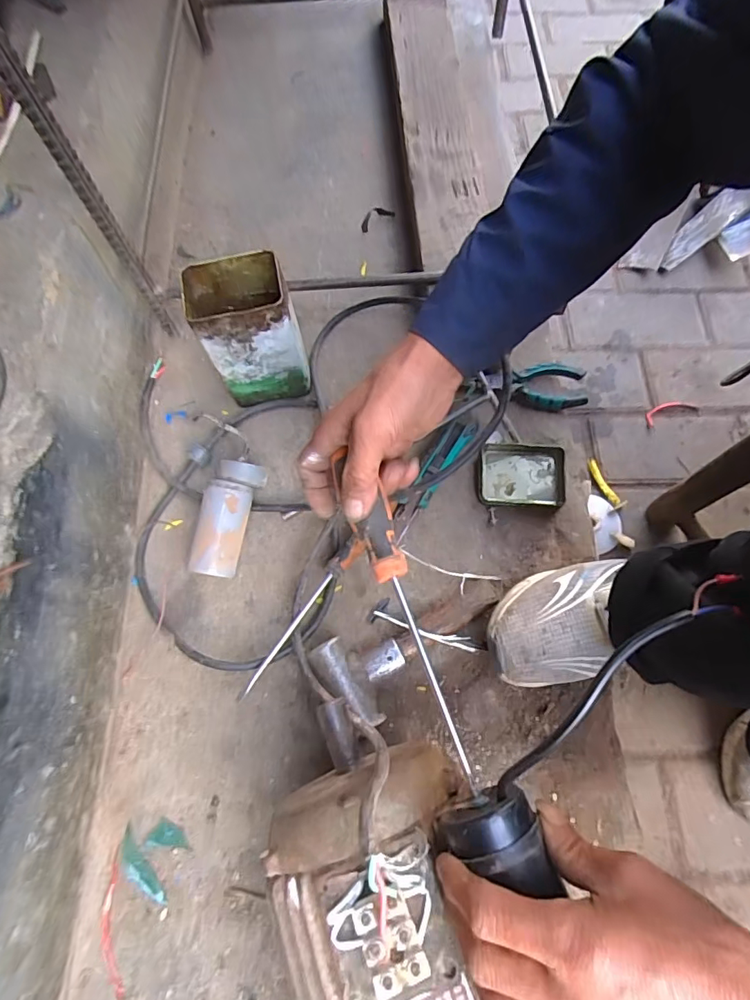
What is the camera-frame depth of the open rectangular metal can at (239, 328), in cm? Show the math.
Opposite edges: (226, 257), (263, 402)
True size parallel to the image plane ≈ 16.8 cm
Size in pixels = √((263 − 226)² + (402 − 257)²) = 150 px
Focal length ≈ 480 px
Depth = focal length × true size / size in pixels = 480 × 16.8 / 150 = 53.8 cm
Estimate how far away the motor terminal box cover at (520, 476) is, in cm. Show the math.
Opposite edges: (476, 476), (565, 477)
True size parallel to the image plane ≈ 10.0 cm
Size in pixels = √((565 − 476)² + (477 − 476)²) = 89 px
Depth = focal length × true size / size in pixels = 480 × 10.0 / 89 = 53.9 cm
